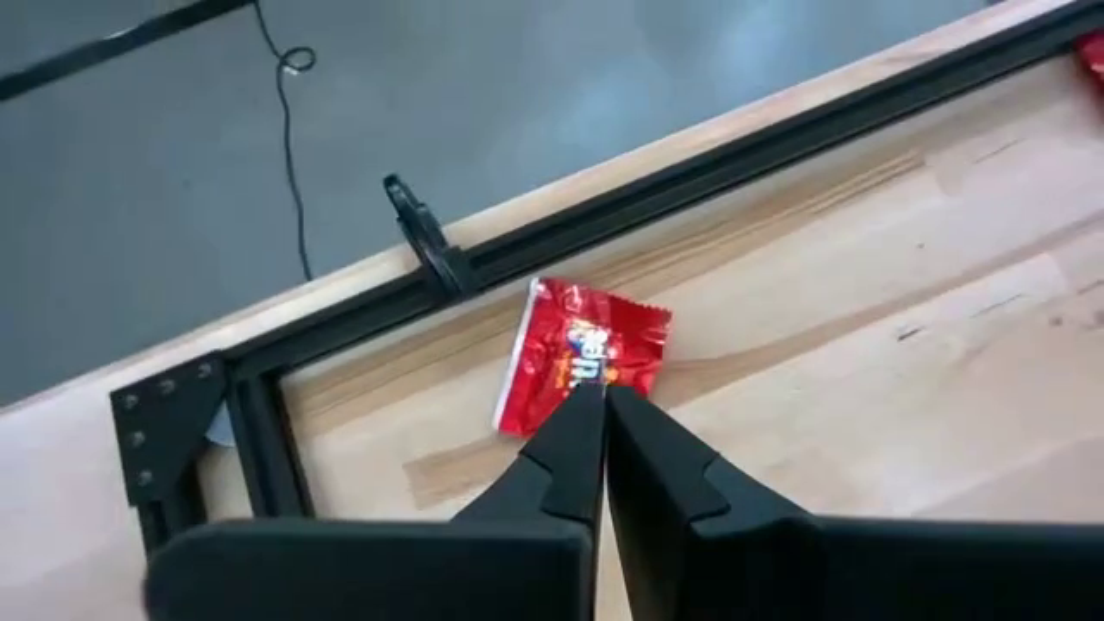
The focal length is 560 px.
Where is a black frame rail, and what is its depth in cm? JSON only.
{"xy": [166, 404], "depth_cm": 28.5}
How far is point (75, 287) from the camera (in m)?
1.307
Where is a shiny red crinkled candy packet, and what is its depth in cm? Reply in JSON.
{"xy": [592, 335], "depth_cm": 29.5}
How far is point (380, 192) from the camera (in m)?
1.301
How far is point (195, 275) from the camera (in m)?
1.290
